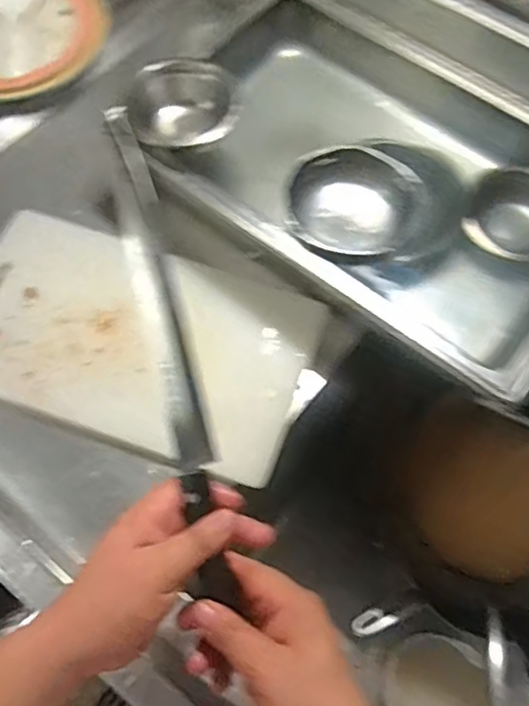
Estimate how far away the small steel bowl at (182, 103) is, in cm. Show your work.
Edge pixels: (125, 103), (239, 103)
Physical size ≈ 13.4 cm
Size in pixels = 239 - 125 = 114 px
Focal length ≈ 620 px
Depth = focal length * physical size / size in pixels = 620 * 13.4 / 114 = 72.9 cm
